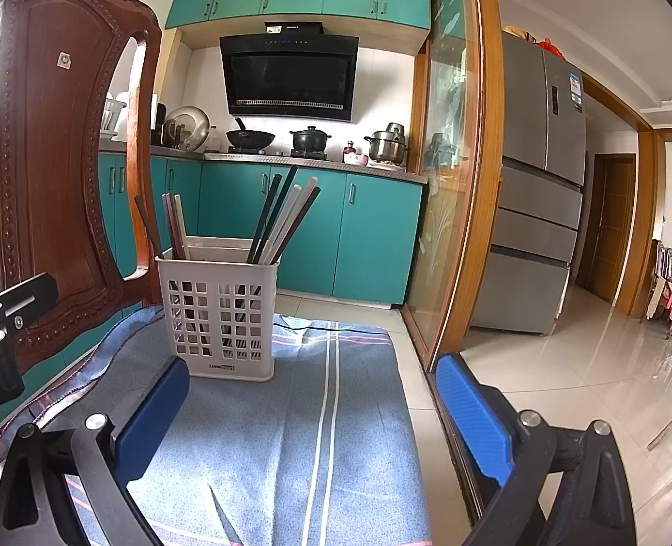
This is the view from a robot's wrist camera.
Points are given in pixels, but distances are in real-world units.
Prompt: How far off is the spot at (178,186) from the spot at (171,279)? Use a full sentence.
Response: Measured point to point, the spot at (171,279) and the spot at (178,186) are 1.27m apart.

Prompt: Please determine whether the spot at (350,110) is closer to the camera than the spot at (424,324).
Response: No

Prompt: Tell me how far into the scene the spot at (178,186) sits, measured from the camera. Use a full sentence.
Response: The range from the camera to the spot at (178,186) is 1.32m.

Prompt: For this image, determine the depth of the spot at (171,279). Use a full sentence.
Response: In this image, the depth of the spot at (171,279) is roughly 0.30m.

Prompt: depth of the spot at (264,51)
Use a full sentence.
Response: In camera coordinates, the spot at (264,51) has a depth of 1.49m.

Prompt: Is the spot at (536,174) more than 0.6m from where the picture was taken?
Response: Yes

